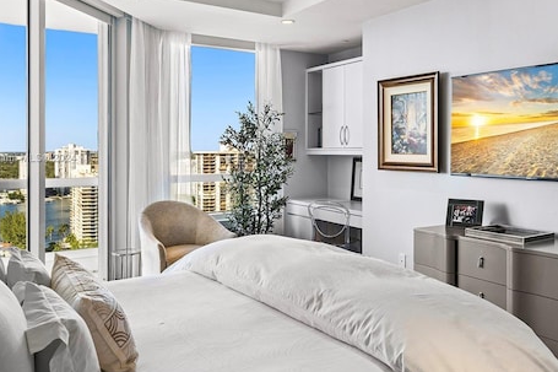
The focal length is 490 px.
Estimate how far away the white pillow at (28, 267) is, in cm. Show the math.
Edges: (6, 275), (50, 275)
Physical size ≈ 15.1 cm
Size in the image = 50 - 6 = 44 px
Distance from the camera = focal length * physical size / size in the image = 490 * 15.1 / 44 = 168.2 cm
